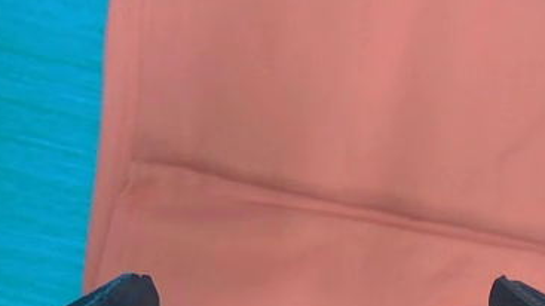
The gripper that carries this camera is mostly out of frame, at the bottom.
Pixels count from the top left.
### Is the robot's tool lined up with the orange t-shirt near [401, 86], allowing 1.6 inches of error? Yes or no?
No.

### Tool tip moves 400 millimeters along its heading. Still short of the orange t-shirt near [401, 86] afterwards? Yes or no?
No.

